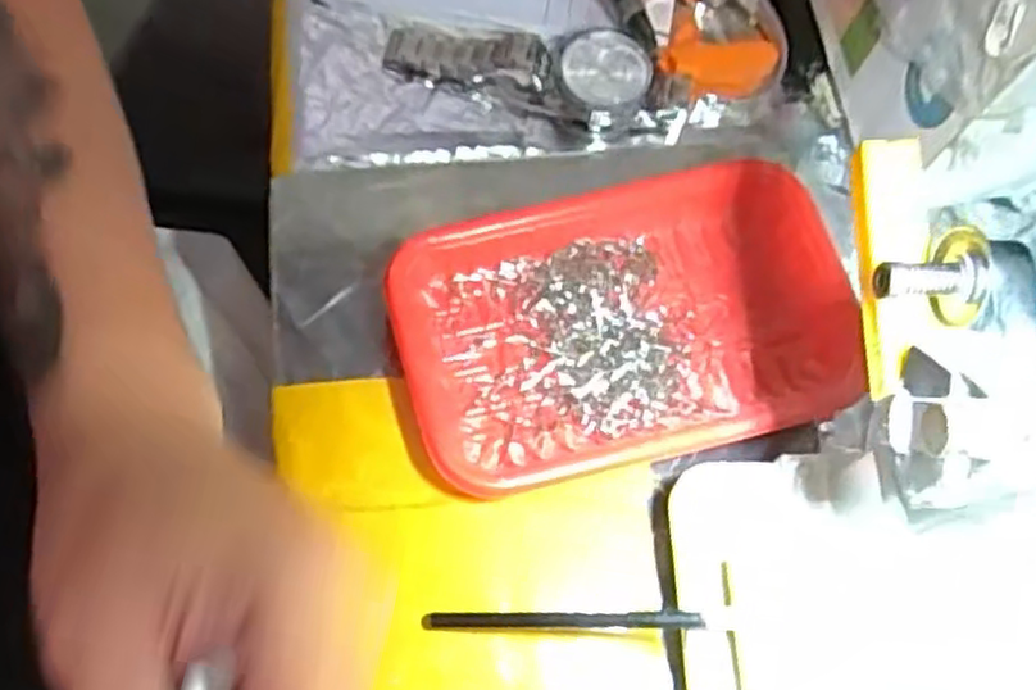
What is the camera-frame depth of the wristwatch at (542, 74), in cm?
38.8
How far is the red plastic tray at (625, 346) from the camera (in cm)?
33.4
